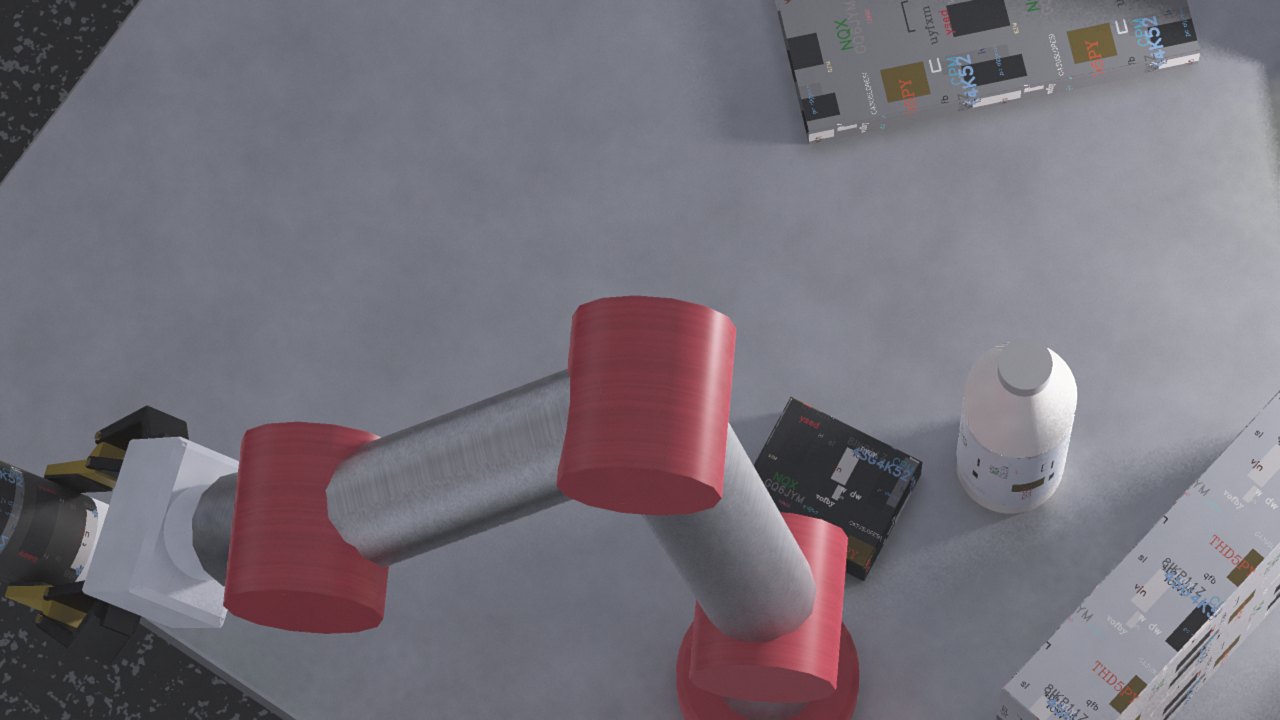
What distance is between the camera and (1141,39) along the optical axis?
3.200 m

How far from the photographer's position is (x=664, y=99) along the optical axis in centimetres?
321.5

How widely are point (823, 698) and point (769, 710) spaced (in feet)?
0.141

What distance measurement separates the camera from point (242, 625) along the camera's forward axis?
10.237 feet

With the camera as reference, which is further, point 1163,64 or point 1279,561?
point 1163,64

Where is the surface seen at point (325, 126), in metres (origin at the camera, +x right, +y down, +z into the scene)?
(-0.187, -0.139, 3.214)

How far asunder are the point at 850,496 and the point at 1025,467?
11.7 cm

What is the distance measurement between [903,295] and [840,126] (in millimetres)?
107

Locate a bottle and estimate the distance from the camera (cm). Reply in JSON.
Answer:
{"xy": [1015, 426], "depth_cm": 299.7}

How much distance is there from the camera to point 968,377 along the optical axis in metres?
3.021

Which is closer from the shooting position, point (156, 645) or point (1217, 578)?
point (1217, 578)

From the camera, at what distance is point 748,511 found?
272.5 centimetres

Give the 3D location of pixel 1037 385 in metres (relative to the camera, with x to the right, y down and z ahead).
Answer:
(0.218, 0.014, 2.961)

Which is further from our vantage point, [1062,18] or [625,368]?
[1062,18]

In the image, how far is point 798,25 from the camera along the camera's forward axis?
126.23 inches

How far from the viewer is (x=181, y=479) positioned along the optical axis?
277.2 cm

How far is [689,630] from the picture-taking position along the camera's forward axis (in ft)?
10.108

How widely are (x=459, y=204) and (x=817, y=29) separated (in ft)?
0.776
